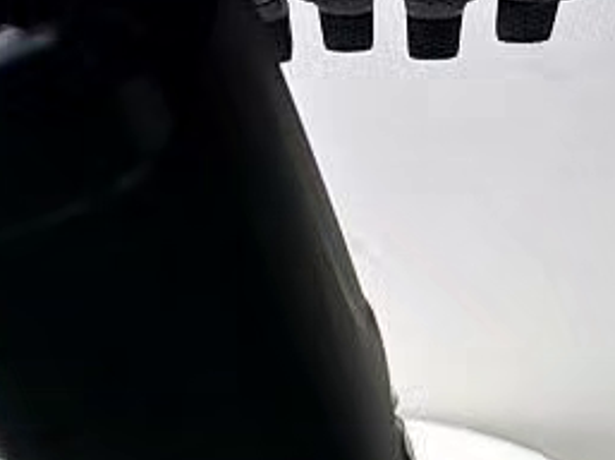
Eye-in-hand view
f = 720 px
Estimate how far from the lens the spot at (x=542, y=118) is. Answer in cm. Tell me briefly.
The spot at (x=542, y=118) sits about 62.1 cm away.
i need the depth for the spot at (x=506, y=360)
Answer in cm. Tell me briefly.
Depth: 69.5 cm.
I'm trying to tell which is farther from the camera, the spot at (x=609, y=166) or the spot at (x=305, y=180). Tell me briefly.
The spot at (x=609, y=166) is farther.
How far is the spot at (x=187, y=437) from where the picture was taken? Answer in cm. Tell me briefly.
Roughly 6.7 cm from the viewpoint.
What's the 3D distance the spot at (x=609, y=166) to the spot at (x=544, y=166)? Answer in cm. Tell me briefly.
Approximately 5.6 cm.
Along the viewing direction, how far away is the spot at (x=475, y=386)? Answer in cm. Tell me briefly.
Somewhere near 71.3 cm.
